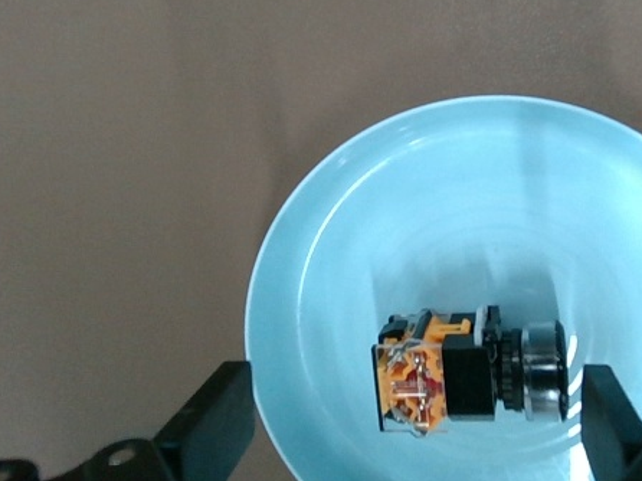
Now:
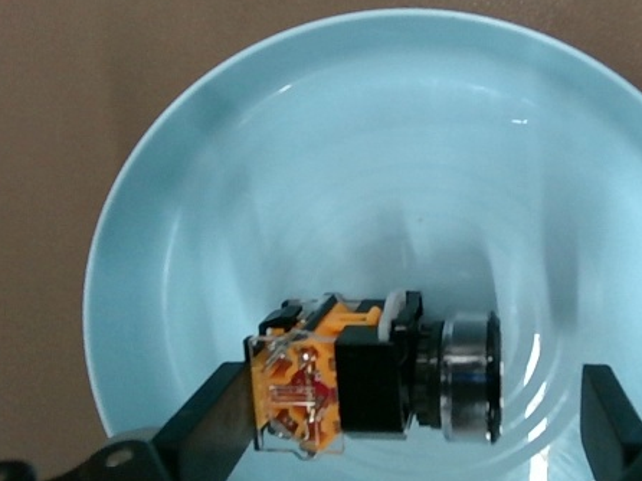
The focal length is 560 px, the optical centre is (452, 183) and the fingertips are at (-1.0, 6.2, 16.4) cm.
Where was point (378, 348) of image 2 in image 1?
[474, 351]
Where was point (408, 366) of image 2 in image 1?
[497, 364]
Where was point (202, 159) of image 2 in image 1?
[328, 212]
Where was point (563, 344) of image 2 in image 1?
[612, 345]
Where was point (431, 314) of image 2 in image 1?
[508, 323]
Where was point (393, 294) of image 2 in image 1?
[480, 309]
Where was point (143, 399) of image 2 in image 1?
[285, 398]
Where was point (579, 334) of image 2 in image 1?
[625, 337]
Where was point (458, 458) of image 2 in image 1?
[533, 437]
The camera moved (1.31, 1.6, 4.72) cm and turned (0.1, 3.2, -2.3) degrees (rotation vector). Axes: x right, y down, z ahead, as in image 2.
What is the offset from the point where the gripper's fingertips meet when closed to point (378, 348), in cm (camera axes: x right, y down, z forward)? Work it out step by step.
In image 1: (474, 351)
Lens distortion: small
Corrected for the turn = (474, 351) rotated by (-0.1, -3.2, 2.3) degrees = (436, 352)
Parallax in x = 436 - 378 = 58 px
Pixels from centre = 436 - 452 = -16 px
Depth = (focal length × move right - pixels from centre × move ahead) / parallax = (560 × 1.31 - (-16) × 4.72) / 58 = (733.6 - (-75.52)) / 58 = 809.12 / 58 = 14.0 cm
Right of the camera = (x - centre x) × depth / focal length = (378 - 452) × 14.0 / 560 = -1.9 cm
Down from the camera = (y - centre y) × depth / focal length = (348 - 183) × 14.0 / 560 = 4.1 cm
From the fingertips = (right, down, depth) - fingertips = (-1.9, 4.1, 14.0) - (-1.0, 6.2, 16.4) = (-0.9, -2.1, -2.4) cm
Between the fingers? no
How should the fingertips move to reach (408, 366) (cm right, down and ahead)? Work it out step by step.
In image 1: (497, 364)
Lens distortion: small
Corrected for the turn = (497, 364) rotated by (-0.1, -3.2, 2.3) degrees = (458, 366)
Parallax in x = 458 - 408 = 50 px
Pixels from centre = 458 - 452 = 6 px
Depth = (focal length × move right - pixels from centre × move ahead) / parallax = (560 × 1.31 - 6 × 4.72) / 50 = (733.6 - 28.32) / 50 = 705.28 / 50 = 14.1 cm
Right of the camera = (x - centre x) × depth / focal length = (408 - 452) × 14.1 / 560 = -1.1 cm
Down from the camera = (y - centre y) × depth / focal length = (366 - 183) × 14.1 / 560 = 4.6 cm
From the fingertips = (right, down, depth) - fingertips = (-1.1, 4.6, 14.1) - (-1.0, 6.2, 16.4) = (-0.1, -1.6, -2.3) cm
Between the fingers? maybe
